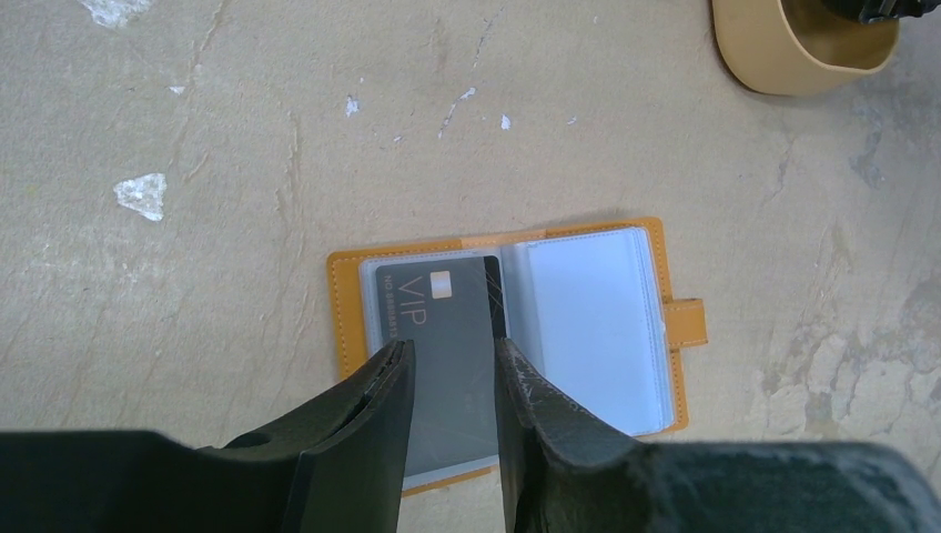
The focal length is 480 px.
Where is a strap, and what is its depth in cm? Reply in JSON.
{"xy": [684, 311], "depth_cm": 22.3}
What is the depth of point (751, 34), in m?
0.252
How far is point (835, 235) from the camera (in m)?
0.307
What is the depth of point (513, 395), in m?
0.097
